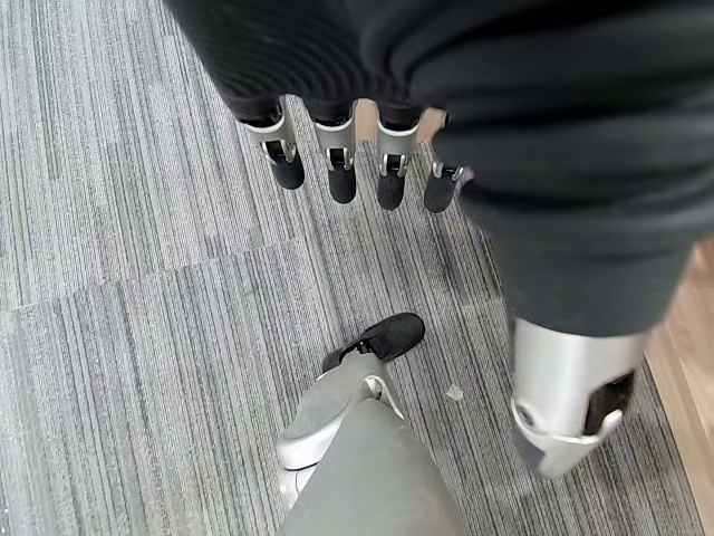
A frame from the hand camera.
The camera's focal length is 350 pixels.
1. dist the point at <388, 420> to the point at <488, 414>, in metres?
approx 0.429 m
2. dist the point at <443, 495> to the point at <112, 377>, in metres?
approx 0.627 m
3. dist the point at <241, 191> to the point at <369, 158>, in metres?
approx 0.240 m
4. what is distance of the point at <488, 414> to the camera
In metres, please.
Depth: 0.592 m.
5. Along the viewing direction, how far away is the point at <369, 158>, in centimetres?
That's 64.5 cm.
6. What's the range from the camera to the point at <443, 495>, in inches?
Looks like 6.0 in.
